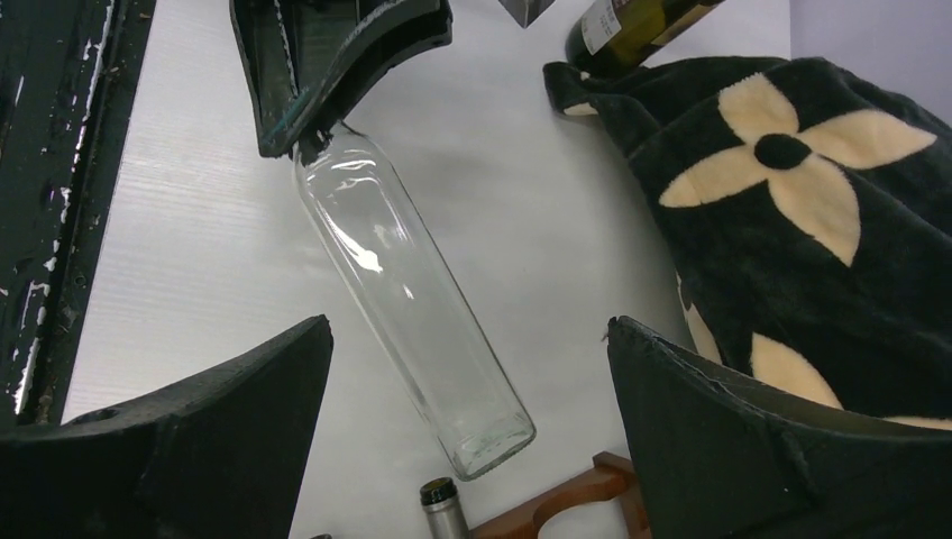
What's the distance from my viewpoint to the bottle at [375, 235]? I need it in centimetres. 24.9 cm.
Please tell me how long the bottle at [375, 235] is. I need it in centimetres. 20.2 cm.
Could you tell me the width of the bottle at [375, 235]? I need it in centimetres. 4.9 cm.
